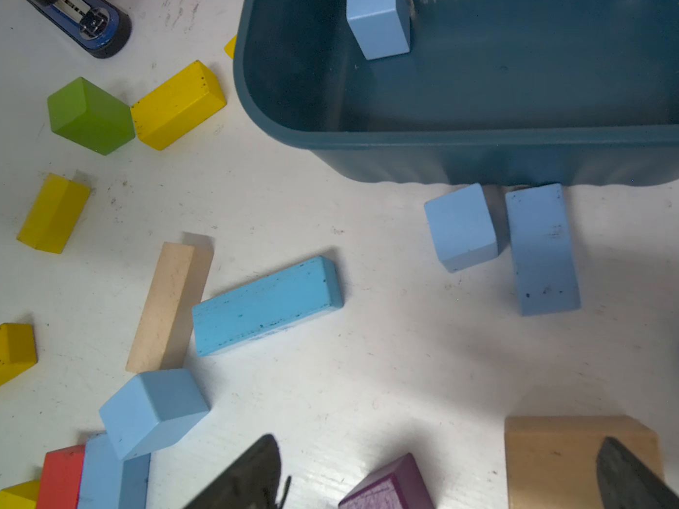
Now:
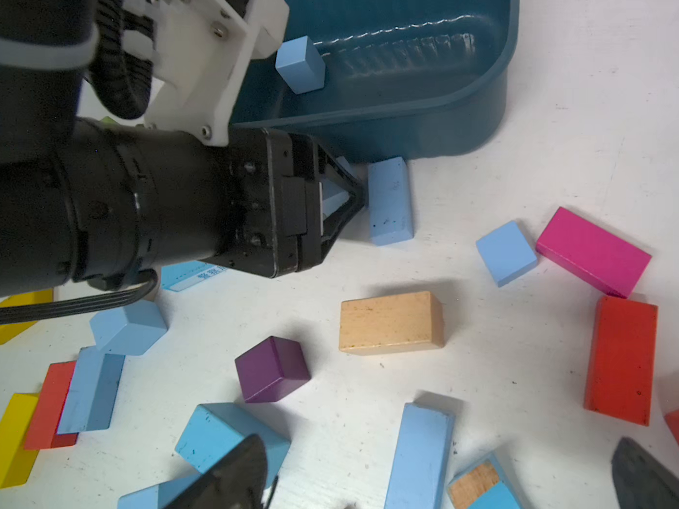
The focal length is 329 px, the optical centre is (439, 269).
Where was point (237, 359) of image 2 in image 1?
[345, 500]
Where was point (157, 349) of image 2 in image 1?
[197, 437]
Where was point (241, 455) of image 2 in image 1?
on the gripper
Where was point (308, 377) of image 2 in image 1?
[432, 508]
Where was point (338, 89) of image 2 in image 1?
[430, 54]
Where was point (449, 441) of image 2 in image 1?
out of view
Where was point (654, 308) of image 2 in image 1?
out of view
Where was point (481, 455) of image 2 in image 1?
out of view
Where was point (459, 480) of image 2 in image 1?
out of view
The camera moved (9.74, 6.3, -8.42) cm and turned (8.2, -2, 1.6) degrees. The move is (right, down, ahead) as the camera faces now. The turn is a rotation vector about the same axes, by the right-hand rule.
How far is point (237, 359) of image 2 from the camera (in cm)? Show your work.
Same point in image 1: (345, 500)
Lens distortion: small, but non-square pixels can throw off triangulation
Estimated depth ~ 21.4 cm
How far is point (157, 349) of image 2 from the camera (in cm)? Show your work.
Same point in image 1: (197, 437)
Lens distortion: small, but non-square pixels can throw off triangulation
Estimated depth ~ 26.8 cm
